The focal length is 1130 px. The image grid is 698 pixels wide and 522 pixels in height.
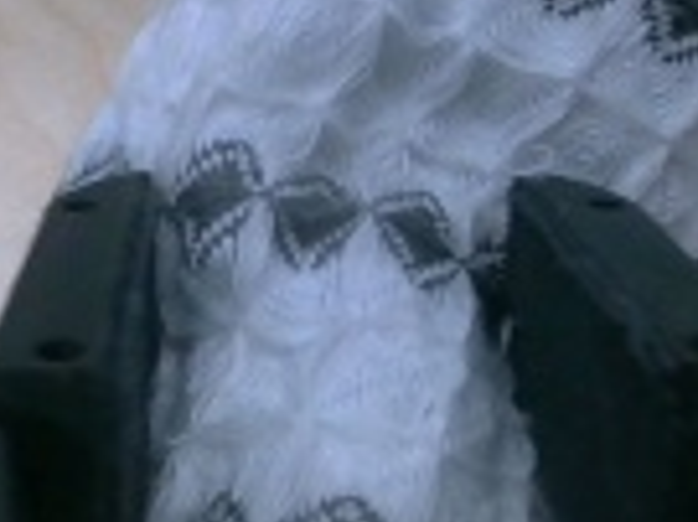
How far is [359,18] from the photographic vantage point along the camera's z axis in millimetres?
96

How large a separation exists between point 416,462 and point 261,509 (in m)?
0.012

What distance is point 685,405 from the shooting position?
72 mm

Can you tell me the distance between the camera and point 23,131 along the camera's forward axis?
13.7 centimetres

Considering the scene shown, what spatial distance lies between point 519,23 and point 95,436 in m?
0.053

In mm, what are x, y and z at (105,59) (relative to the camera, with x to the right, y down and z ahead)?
(-32, -26, 142)

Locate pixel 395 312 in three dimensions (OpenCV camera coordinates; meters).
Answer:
(0.003, 0.004, 0.090)

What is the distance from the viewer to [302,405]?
0.281 ft

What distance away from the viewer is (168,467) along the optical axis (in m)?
0.085

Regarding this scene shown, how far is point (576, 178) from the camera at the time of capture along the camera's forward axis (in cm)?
9.9

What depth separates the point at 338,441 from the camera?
8.3 cm

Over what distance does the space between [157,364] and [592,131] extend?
43mm

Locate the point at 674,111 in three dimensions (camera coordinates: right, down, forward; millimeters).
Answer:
(28, -13, 102)

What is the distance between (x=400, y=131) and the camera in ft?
0.323

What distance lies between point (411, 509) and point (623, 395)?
0.054 feet

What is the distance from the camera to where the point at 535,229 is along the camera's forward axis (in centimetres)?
8.9
